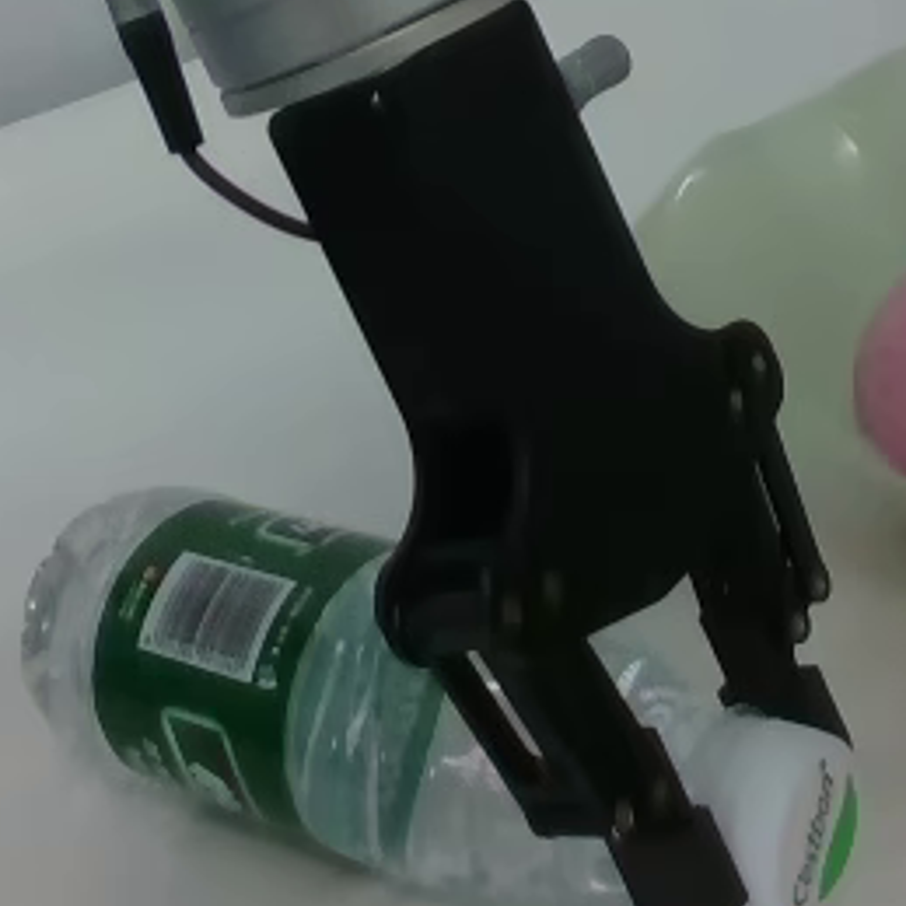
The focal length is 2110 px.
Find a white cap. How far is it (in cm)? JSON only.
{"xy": [778, 788], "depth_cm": 35.0}
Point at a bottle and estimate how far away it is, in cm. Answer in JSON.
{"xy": [204, 648], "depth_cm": 41.1}
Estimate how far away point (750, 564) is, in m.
0.35
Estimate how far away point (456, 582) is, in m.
0.31
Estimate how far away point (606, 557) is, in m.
0.32
